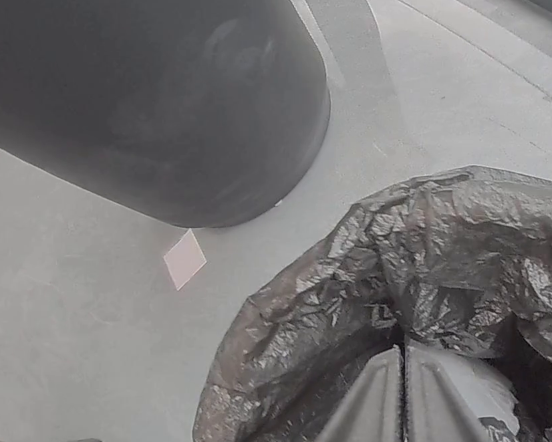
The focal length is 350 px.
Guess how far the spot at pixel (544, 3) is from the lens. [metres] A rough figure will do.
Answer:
0.31 m.
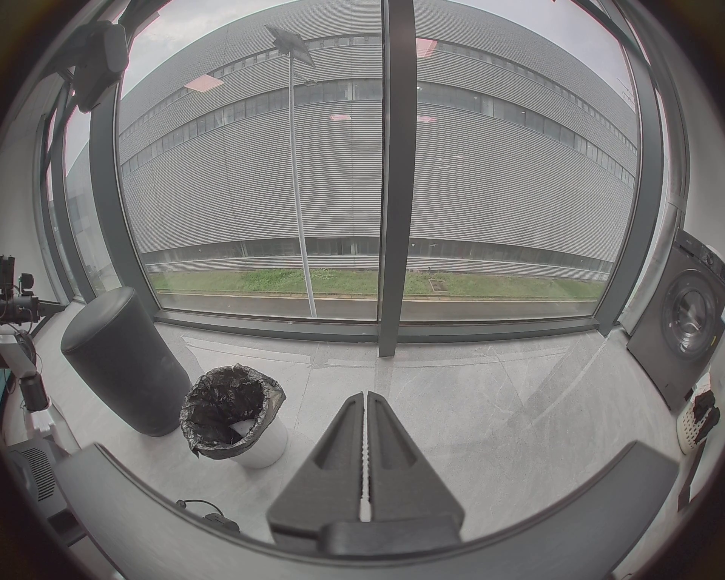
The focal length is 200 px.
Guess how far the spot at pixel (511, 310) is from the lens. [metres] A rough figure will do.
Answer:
0.82 m.
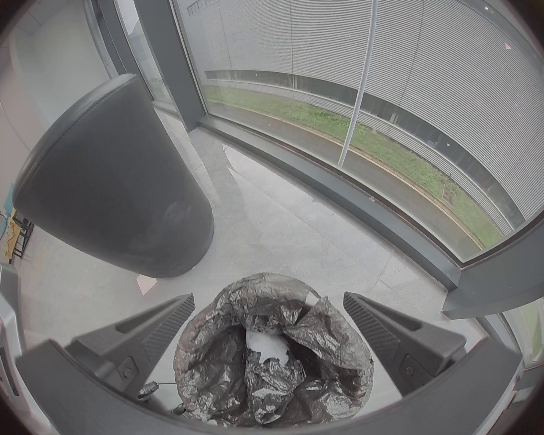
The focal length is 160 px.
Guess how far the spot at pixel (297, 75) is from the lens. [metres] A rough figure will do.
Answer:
0.36 m.
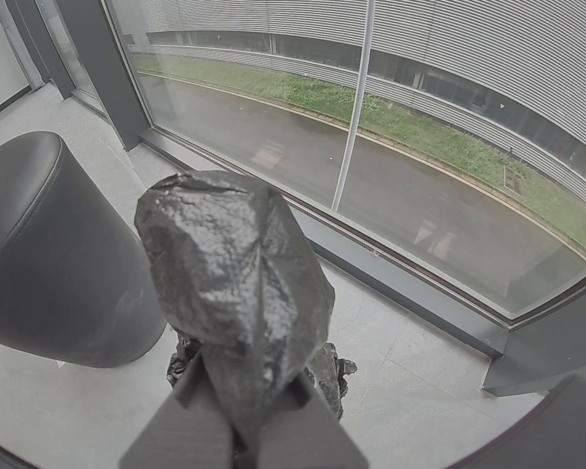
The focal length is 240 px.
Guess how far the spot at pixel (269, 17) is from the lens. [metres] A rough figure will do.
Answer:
0.31 m.
